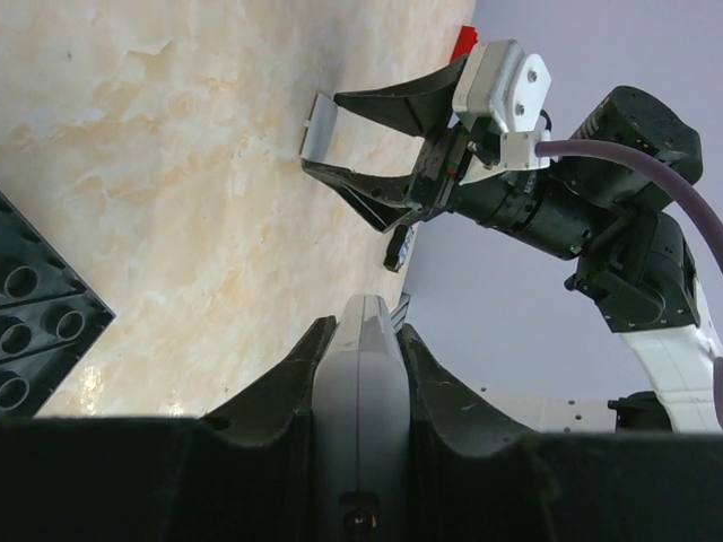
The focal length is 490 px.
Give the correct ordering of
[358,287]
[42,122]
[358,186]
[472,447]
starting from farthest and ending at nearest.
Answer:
[358,287] > [358,186] > [42,122] > [472,447]

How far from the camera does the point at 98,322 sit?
8.50 inches

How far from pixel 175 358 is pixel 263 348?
0.117 meters

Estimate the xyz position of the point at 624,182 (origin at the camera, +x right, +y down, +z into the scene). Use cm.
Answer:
(16.0, -5.4, 29.5)

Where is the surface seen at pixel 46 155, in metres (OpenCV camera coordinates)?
(-0.118, -0.043, 0.182)

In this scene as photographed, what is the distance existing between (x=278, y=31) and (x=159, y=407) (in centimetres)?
24.0

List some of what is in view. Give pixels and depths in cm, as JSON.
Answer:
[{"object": "remote", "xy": [362, 395], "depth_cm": 8.1}]

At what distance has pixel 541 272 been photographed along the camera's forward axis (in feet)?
2.771

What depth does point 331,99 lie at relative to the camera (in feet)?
1.275

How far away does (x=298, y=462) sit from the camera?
0.245 feet

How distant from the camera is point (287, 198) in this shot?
0.371 metres

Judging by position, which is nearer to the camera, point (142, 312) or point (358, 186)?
point (142, 312)

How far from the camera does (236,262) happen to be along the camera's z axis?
33.1cm

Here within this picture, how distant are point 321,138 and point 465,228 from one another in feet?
1.740

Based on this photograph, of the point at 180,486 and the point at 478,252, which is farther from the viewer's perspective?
the point at 478,252

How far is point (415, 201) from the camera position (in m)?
0.302

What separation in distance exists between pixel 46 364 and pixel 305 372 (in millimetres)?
152

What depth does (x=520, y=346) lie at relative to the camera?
885mm
